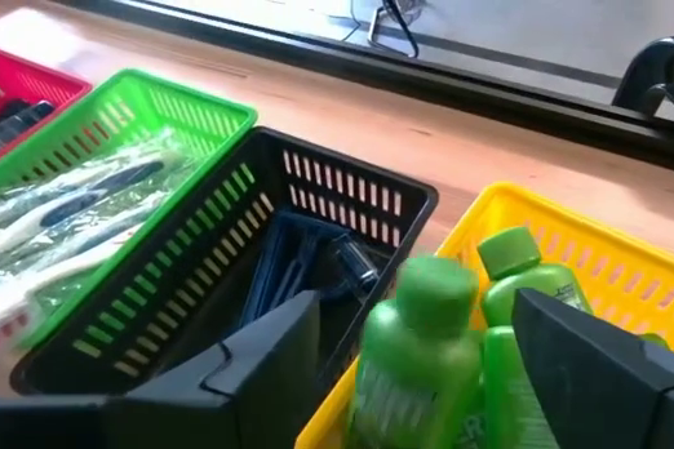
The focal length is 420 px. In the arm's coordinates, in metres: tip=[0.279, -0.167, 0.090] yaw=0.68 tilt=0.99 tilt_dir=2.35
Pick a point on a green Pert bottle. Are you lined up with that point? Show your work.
Green Pert bottle: at (420, 359)
Where the gripper would land if it went straight down: (429, 334)
Gap right in the image ~ -0.003 m
Gap up in the image ~ -0.007 m
Image right, in the arm's axes = (cos(yaw), sin(yaw)) = (cos(0.68), sin(0.68)) = (0.778, 0.629)
Image up, in the arm's axes = (-sin(yaw), cos(yaw)) = (-0.629, 0.778)
Move = gap right * image right + gap up * image up = -0.003 * (0.778, 0.629) + (-0.007) * (-0.629, 0.778) = (0.002, -0.007) m
New position = tip + move = (0.279, -0.167) + (0.002, -0.007) = (0.281, -0.174) m
Distance to move = sqrt(0.002**2 + (-0.007)**2) = 0.007 m
Lined up (within 0.02 m)? 0.007 < 0.02, so yes
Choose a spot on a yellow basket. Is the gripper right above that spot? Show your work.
Yellow basket: at (652, 292)
Where the gripper would land if it went straight down: (429, 334)
Gap right in the image ~ 0.086 m
Gap up in the image ~ 0.027 m
Image right, in the arm's axes = (cos(yaw), sin(yaw)) = (cos(0.68), sin(0.68)) = (0.778, 0.629)
Image up, in the arm's axes = (-sin(yaw), cos(yaw)) = (-0.629, 0.778)
Move = gap right * image right + gap up * image up = 0.086 * (0.778, 0.629) + 0.027 * (-0.629, 0.778) = (0.050, 0.075) m
New position = tip + move = (0.279, -0.167) + (0.050, 0.075) = (0.329, -0.092) m
Distance to move = sqrt(0.050**2 + 0.075**2) = 0.090 m
Lined up (within 0.02 m)? 0.090 >= 0.02, so no
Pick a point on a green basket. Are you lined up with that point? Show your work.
Green basket: at (138, 105)
Where the gripper would land if it went straight down: (429, 334)
Gap right in the image ~ -0.179 m
Gap up in the image ~ 0.176 m
Image right, in the arm's axes = (cos(yaw), sin(yaw)) = (cos(0.68), sin(0.68)) = (0.778, 0.629)
Image up, in the arm's axes = (-sin(yaw), cos(yaw)) = (-0.629, 0.778)
Move = gap right * image right + gap up * image up = -0.179 * (0.778, 0.629) + 0.176 * (-0.629, 0.778) = (-0.250, 0.024) m
New position = tip + move = (0.279, -0.167) + (-0.250, 0.024) = (0.029, -0.143) m
Distance to move = sqrt((-0.250)**2 + 0.024**2) = 0.251 m
Lined up (within 0.02 m)? 0.251 >= 0.02, so no
